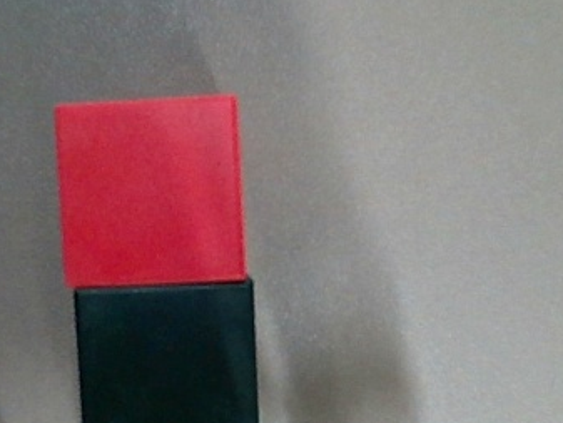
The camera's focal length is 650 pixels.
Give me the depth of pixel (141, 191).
Roughly 121 mm
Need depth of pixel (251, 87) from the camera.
Roughly 158 mm
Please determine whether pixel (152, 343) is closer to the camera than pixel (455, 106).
Yep
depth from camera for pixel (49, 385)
Roughly 149 mm
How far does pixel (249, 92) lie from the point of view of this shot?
Roughly 158 mm
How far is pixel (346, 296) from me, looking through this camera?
Roughly 158 mm
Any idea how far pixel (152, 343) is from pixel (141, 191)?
Roughly 29 mm
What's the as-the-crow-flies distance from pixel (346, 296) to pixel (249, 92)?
Roughly 54 mm
